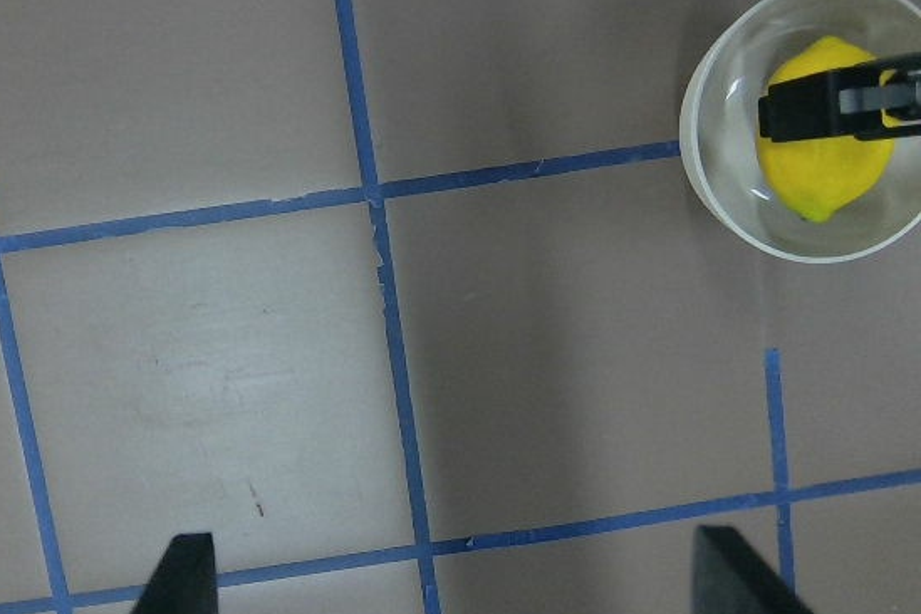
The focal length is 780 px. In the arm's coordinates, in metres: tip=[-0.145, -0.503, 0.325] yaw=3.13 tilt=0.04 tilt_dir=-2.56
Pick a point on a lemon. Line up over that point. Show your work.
Lemon: at (817, 175)
Going straight down, the gripper lands at: (393, 310)
Gap right in the picture ~ 0.232 m
Gap up in the picture ~ 0.079 m
Picture right, in the arm's axes = (cos(yaw), sin(yaw)) = (cos(3.13), sin(3.13)) = (-1.000, 0.012)
Picture up, in the arm's axes = (-sin(yaw), cos(yaw)) = (-0.012, -1.000)
Move = gap right * picture right + gap up * picture up = 0.232 * (-1.000, 0.012) + 0.079 * (-0.012, -1.000) = (-0.233, -0.076) m
Target = tip + move = (-0.145, -0.503) + (-0.233, -0.076) = (-0.378, -0.579) m
Distance to move = sqrt((-0.233)**2 + (-0.076)**2) = 0.245 m
Lined up before the move (within 0.02 m)? 0.245 >= 0.02, so no
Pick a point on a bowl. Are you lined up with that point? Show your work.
Bowl: at (863, 12)
Going straight down, the gripper lands at: (393, 310)
Gap right in the picture ~ 0.258 m
Gap up in the picture ~ 0.168 m
Picture right, in the arm's axes = (cos(yaw), sin(yaw)) = (cos(3.13), sin(3.13)) = (-1.000, 0.012)
Picture up, in the arm's axes = (-sin(yaw), cos(yaw)) = (-0.012, -1.000)
Move = gap right * picture right + gap up * picture up = 0.258 * (-1.000, 0.012) + 0.168 * (-0.012, -1.000) = (-0.260, -0.165) m
Target = tip + move = (-0.145, -0.503) + (-0.260, -0.165) = (-0.405, -0.668) m
Distance to move = sqrt((-0.260)**2 + (-0.165)**2) = 0.308 m
Lined up (within 0.02 m)? 0.308 >= 0.02, so no
